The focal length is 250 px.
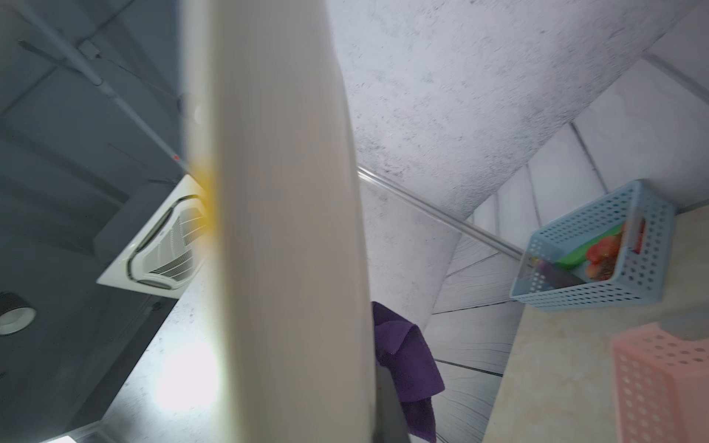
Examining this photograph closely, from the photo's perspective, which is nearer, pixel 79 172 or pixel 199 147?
pixel 199 147

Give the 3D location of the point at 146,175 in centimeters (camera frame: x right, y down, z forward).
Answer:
(-148.9, -39.3, 179.8)

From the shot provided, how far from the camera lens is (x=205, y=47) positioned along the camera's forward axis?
0.259 ft

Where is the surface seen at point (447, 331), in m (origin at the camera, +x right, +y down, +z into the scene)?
(0.290, 0.275, 0.747)

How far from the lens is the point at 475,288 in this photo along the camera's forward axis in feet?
2.590

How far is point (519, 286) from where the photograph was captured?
0.662 meters

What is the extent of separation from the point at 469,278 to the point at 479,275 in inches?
1.32

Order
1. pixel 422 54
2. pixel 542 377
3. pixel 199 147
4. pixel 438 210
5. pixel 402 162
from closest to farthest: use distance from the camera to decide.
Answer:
pixel 199 147 → pixel 422 54 → pixel 542 377 → pixel 402 162 → pixel 438 210

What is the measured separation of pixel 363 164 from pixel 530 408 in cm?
72.9

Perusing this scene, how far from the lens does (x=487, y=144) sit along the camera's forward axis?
0.566 m

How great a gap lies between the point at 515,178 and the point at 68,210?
7.581 feet

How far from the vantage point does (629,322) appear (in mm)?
429

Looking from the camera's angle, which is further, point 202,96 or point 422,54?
point 422,54

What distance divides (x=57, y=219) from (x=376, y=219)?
1.958 metres

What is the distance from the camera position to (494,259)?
0.817 m

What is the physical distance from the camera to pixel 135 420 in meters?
0.627

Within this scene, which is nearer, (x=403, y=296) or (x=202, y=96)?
(x=202, y=96)

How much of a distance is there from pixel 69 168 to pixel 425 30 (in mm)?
2028

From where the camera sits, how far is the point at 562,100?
1.418 ft

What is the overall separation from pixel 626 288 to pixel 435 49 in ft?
1.649

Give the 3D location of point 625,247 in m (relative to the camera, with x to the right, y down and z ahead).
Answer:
(0.466, 0.022, 0.420)

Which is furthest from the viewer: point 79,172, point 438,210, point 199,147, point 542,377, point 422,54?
point 79,172

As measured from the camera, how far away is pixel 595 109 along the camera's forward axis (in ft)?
1.372
